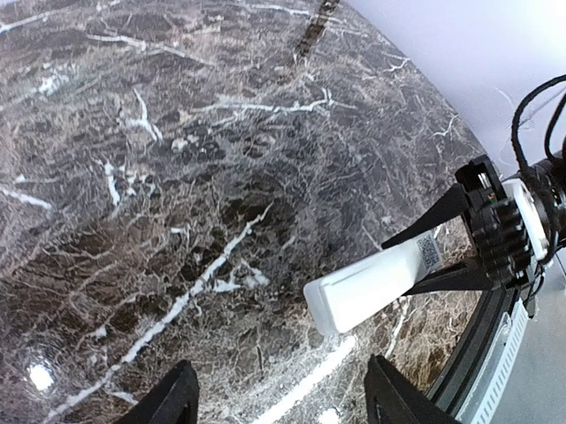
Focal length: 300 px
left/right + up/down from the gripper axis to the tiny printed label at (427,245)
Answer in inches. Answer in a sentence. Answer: It's 5.0 inches to the right and 1.4 inches down in the gripper's frame.
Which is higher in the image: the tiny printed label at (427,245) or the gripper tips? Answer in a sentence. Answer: In the image, the tiny printed label at (427,245) appears higher than the gripper tips.
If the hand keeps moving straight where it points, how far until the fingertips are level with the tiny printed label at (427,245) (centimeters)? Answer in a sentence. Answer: The fingertips would draw even with the tiny printed label at (427,245) after a forward move of 14.5 centimeters.
